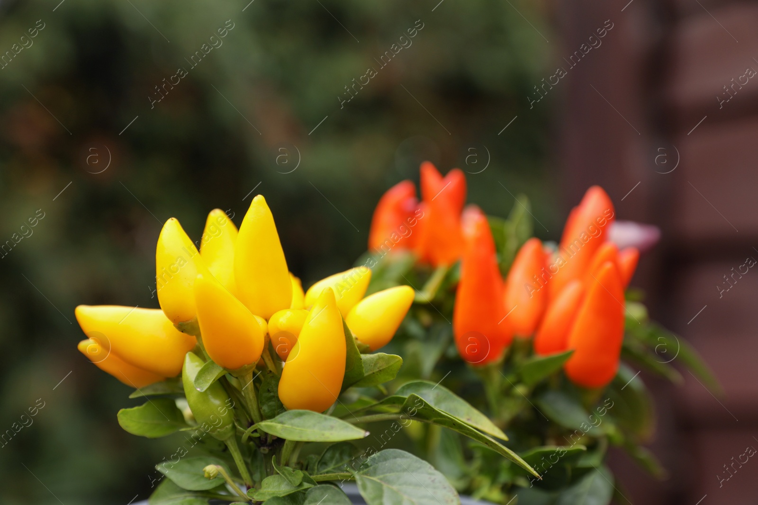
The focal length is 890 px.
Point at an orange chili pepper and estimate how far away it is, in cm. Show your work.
Position in the image: (480, 296)
Endpoints: (477, 212), (481, 363)
Apparent size = sqrt((481 - 477)^2 + (363 - 212)^2) = 151 px
Real size ≈ 4.6 cm
Depth = focal length * real size / apparent size = 890 * 4.6 / 151 = 27.1 cm
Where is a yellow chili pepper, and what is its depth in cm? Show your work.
Position in the image: (261, 262)
Endpoints: (254, 199), (267, 317)
Apparent size = sqrt((267 - 254)^2 + (317 - 199)^2) = 119 px
Real size ≈ 2.9 cm
Depth = focal length * real size / apparent size = 890 * 2.9 / 119 = 21.7 cm
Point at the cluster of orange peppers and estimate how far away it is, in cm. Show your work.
Position in the image: (530, 282)
Endpoints: (381, 200), (621, 332)
Apparent size = sqrt((621 - 381)^2 + (332 - 200)^2) = 274 px
Real size ≈ 8.5 cm
Depth = focal length * real size / apparent size = 890 * 8.5 / 274 = 27.6 cm
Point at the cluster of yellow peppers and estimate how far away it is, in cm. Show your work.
Position in the image: (242, 313)
Endpoints: (76, 310), (405, 313)
Apparent size = sqrt((405 - 76)^2 + (313 - 310)^2) = 329 px
Real size ≈ 8.2 cm
Depth = focal length * real size / apparent size = 890 * 8.2 / 329 = 22.2 cm
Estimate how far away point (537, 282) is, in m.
0.278
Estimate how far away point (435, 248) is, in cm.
31.4
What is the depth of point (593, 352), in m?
0.263
